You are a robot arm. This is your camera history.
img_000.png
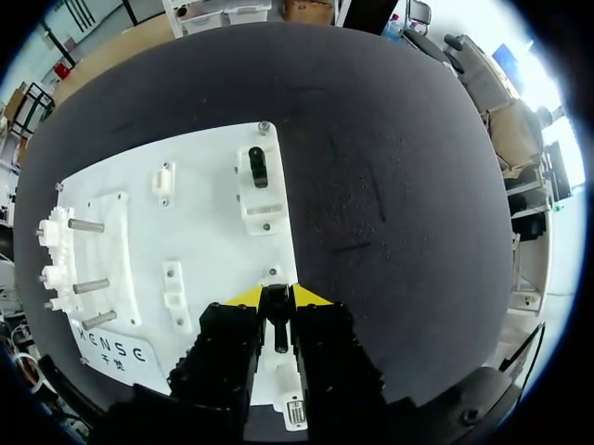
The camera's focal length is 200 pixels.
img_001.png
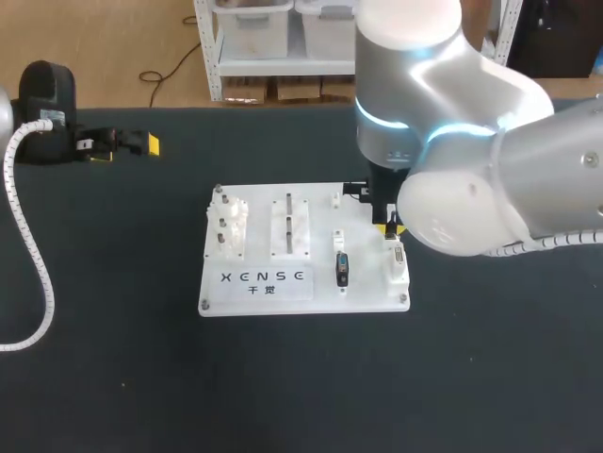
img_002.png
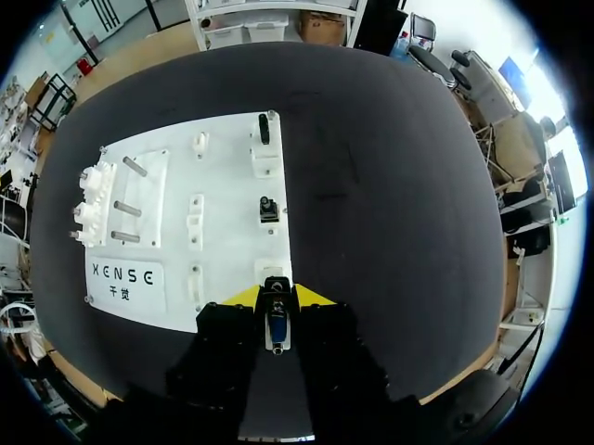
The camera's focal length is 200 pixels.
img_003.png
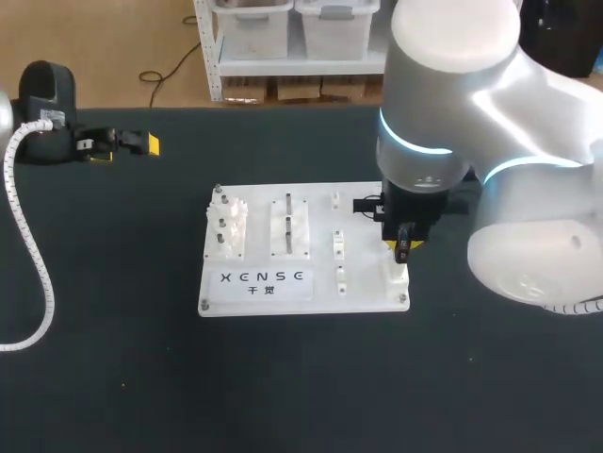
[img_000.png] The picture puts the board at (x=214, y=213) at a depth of 13.8 cm.
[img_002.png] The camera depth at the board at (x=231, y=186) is 19.9 cm.
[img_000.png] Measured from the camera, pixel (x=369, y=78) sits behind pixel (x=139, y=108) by 3.2 cm.
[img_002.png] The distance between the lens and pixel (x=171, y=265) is 17.8 cm.
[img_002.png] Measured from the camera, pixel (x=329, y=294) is 18.8 cm away.
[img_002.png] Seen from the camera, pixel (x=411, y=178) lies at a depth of 22.2 cm.
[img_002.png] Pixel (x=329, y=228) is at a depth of 20.2 cm.
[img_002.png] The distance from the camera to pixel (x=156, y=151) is 19.8 cm.
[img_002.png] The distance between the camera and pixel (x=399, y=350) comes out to 17.4 cm.
